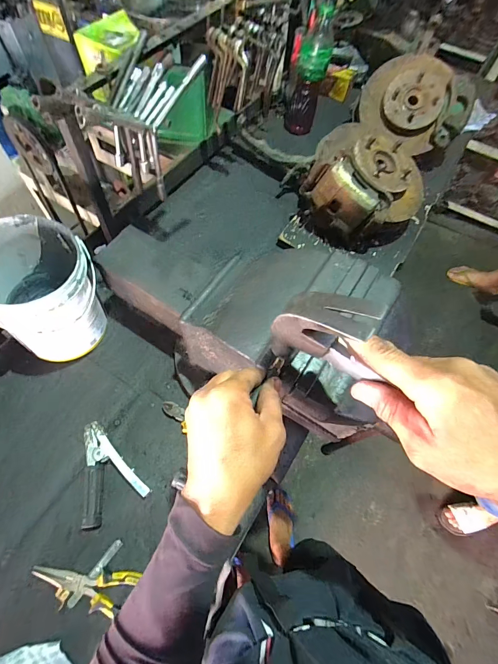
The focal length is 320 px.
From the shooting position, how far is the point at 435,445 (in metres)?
0.204

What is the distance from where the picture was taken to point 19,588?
440mm

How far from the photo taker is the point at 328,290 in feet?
1.278

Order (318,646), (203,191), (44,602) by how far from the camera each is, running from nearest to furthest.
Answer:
(318,646) → (44,602) → (203,191)

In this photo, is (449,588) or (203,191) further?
(449,588)

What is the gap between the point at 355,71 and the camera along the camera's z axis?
41.84 inches

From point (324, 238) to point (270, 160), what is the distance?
28.7cm

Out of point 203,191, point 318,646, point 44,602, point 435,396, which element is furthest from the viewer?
point 203,191

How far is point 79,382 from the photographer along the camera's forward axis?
1.909 ft

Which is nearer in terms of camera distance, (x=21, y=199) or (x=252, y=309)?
(x=252, y=309)

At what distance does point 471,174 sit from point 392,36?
1.295m

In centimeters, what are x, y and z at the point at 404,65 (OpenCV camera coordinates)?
(41.9, -72.3, 89.8)

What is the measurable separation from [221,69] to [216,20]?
89 millimetres

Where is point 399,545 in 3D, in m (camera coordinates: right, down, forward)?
(0.593, 0.846, 1.263)

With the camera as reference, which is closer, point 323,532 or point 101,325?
point 101,325

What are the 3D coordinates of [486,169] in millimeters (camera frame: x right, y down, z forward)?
(1395, -956, 1964)

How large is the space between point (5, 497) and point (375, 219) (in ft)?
2.773

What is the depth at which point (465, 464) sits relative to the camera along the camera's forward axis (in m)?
0.196

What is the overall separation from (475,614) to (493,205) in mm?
2161

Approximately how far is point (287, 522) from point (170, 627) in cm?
116.2

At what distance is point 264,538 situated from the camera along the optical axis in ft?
3.924

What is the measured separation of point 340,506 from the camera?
130.6 cm

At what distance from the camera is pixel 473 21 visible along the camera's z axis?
1680 mm
